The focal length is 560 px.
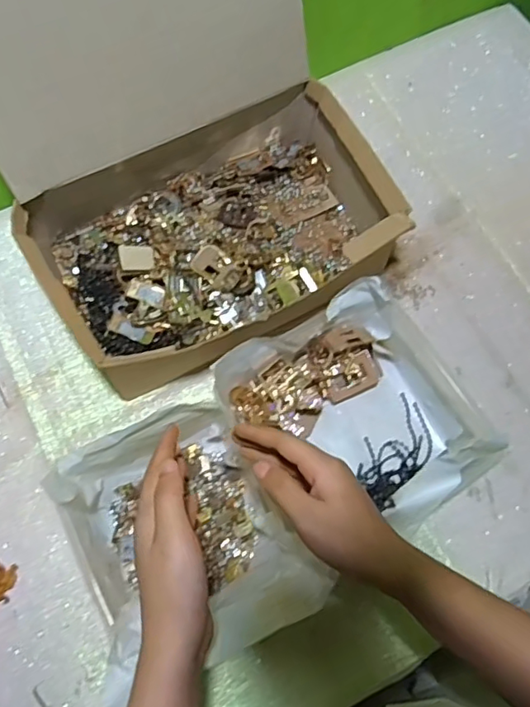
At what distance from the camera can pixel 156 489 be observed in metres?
0.36

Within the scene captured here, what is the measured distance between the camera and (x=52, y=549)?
1.712ft

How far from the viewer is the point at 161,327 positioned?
53.3 centimetres

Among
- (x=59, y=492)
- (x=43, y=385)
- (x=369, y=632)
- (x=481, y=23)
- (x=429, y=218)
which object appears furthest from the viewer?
(x=481, y=23)

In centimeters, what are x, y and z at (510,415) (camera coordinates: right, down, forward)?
(25.0, 6.1, 57.6)

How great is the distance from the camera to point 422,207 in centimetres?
64.5

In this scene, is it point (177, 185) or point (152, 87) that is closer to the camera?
point (152, 87)

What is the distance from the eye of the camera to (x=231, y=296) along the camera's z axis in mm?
557

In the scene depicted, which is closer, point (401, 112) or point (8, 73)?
point (8, 73)

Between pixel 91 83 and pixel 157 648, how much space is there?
17.41 inches

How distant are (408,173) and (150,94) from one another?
12.45 inches

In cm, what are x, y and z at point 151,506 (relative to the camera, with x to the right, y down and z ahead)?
(-7.1, 9.5, 35.5)

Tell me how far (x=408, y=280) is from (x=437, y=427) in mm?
167

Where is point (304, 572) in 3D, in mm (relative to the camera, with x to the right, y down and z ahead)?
(30, 166, 436)

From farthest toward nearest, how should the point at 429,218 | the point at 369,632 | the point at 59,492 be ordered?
the point at 429,218, the point at 369,632, the point at 59,492

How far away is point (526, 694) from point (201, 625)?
0.645 ft

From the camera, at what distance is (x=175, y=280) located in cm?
54.5

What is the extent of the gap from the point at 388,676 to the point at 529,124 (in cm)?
63.1

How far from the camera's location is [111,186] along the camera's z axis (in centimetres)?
58.8

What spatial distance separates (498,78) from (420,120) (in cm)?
12.3

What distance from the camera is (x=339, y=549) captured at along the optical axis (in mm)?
358

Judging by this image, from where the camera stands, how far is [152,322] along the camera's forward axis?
532 mm

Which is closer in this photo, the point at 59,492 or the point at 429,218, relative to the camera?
the point at 59,492
